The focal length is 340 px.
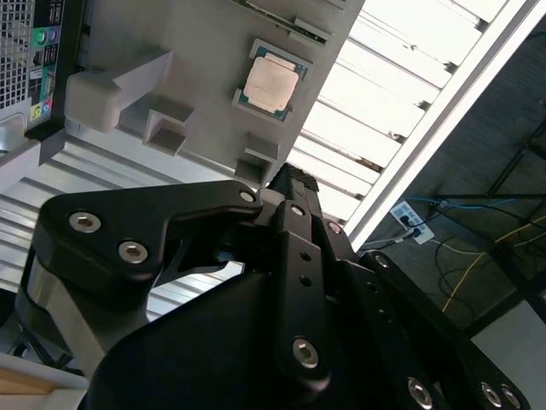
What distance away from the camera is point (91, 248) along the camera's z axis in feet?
0.225

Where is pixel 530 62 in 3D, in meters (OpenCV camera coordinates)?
(0.814, -0.440, 1.052)

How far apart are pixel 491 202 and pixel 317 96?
1.213 metres

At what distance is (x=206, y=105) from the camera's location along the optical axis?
339mm

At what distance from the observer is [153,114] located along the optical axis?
0.307m

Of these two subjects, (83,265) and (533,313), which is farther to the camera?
(533,313)

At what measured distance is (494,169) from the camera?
124.4 centimetres

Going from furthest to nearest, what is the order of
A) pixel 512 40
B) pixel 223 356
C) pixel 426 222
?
pixel 426 222 → pixel 512 40 → pixel 223 356

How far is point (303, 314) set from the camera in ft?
0.242

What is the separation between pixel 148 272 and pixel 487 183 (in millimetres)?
1474

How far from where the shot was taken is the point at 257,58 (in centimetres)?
30.0

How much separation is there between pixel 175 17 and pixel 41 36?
4.37 inches

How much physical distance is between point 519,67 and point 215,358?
1.355 meters

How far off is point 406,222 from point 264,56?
121.0 centimetres

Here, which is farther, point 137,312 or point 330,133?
point 330,133

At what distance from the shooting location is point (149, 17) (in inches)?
11.79

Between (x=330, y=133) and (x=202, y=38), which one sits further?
(x=330, y=133)

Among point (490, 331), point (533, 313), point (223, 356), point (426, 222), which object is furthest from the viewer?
point (490, 331)

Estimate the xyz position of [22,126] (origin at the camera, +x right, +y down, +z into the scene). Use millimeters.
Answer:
(-226, -69, 303)

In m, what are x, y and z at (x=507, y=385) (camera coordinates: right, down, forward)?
(0.062, 0.048, 0.088)

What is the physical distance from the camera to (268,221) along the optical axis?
4.63 inches

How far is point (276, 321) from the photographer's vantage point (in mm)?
69

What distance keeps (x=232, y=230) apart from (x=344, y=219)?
1.041ft
